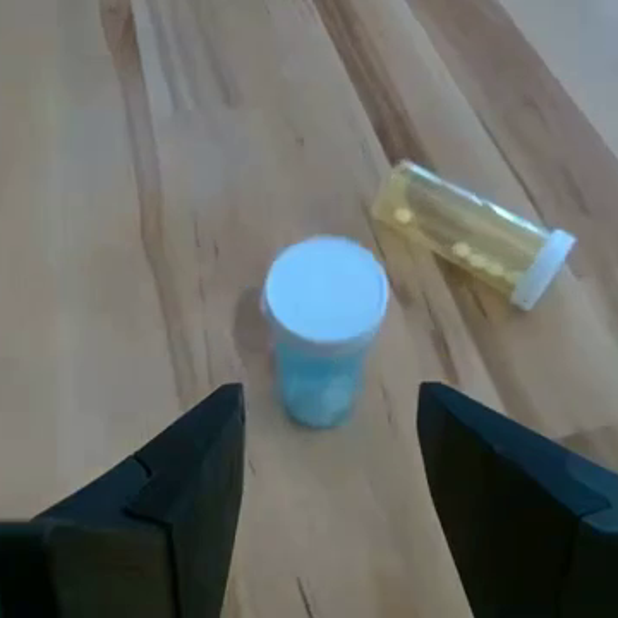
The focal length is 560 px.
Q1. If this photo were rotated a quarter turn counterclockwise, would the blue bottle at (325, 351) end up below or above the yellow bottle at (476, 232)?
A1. Below.

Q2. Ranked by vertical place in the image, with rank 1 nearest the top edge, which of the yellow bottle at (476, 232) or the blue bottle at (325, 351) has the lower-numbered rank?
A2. The yellow bottle.

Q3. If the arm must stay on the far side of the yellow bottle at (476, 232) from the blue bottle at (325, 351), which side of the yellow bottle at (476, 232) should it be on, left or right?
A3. Right.

